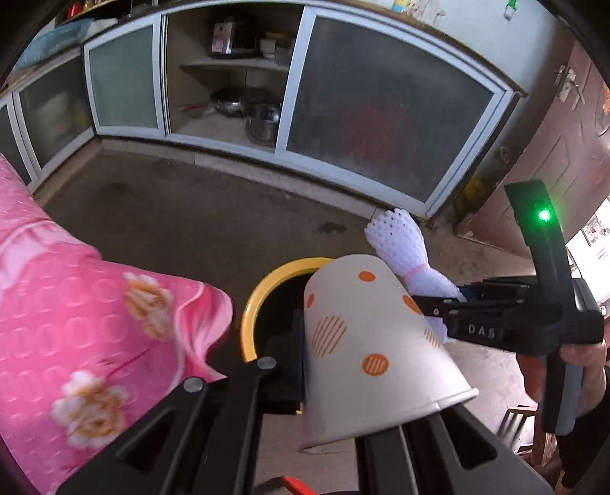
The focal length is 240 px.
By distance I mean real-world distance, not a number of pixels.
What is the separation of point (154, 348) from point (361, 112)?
2.406 ft

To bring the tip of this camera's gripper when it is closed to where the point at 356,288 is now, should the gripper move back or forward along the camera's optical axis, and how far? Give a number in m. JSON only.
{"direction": "back", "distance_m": 0.026}

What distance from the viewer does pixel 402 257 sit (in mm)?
217

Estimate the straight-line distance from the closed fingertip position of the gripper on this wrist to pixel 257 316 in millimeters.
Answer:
236

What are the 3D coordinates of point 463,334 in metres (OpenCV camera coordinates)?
(0.099, 0.047, 0.116)

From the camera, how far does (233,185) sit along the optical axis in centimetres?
88.0

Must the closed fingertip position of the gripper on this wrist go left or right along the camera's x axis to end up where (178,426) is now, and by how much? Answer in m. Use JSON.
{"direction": "left", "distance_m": 0.036}

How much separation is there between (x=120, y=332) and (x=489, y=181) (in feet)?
4.219

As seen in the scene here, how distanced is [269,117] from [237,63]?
0.272 metres

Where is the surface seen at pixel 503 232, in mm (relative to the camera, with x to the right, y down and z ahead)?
(1064, -138, 911)

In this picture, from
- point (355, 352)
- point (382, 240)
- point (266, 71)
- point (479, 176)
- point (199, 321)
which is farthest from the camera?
point (479, 176)

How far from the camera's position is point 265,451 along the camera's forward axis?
16.11 inches

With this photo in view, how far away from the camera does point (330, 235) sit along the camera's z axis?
2.717 ft

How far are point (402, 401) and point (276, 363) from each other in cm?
4.8

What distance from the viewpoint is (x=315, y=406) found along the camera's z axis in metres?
0.067

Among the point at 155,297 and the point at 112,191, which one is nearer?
the point at 155,297

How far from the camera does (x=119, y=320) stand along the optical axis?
91mm

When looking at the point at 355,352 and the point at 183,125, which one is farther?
the point at 183,125

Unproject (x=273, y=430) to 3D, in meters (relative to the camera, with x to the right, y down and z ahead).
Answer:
(-0.075, 0.410, 0.447)

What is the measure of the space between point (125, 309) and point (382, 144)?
2.504ft

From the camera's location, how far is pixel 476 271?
2.971 feet

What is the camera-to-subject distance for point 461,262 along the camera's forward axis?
90.8 centimetres

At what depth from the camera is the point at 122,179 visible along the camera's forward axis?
0.794 metres

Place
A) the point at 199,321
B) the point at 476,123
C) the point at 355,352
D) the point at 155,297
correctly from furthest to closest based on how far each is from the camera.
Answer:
1. the point at 476,123
2. the point at 199,321
3. the point at 155,297
4. the point at 355,352

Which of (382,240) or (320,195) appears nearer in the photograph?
(382,240)

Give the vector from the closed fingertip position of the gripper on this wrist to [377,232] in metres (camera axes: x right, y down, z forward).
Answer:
(0.077, -0.063, 0.109)

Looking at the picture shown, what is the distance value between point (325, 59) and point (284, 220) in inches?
22.07
